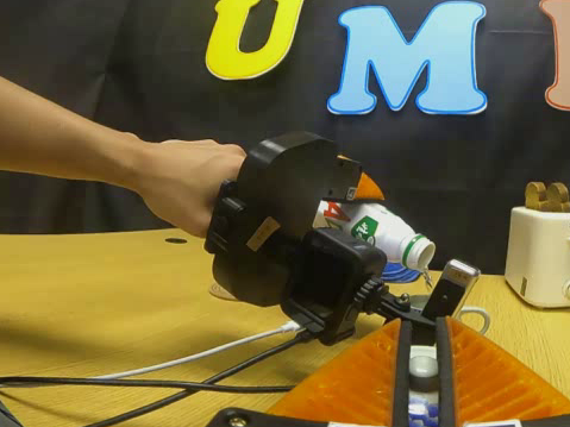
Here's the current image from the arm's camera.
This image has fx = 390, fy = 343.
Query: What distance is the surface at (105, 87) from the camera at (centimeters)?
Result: Roughly 104.3 centimeters from the viewpoint.
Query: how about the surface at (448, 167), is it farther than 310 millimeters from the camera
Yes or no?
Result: Yes
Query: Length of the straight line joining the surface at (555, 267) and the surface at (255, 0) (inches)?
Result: About 39.1 inches, straight-line.
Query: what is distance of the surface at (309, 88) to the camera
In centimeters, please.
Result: Looks like 82.5 centimeters.
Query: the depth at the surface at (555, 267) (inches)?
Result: About 16.5 inches from the camera.
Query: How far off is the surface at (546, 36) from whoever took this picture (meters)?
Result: Maybe 0.564 meters.
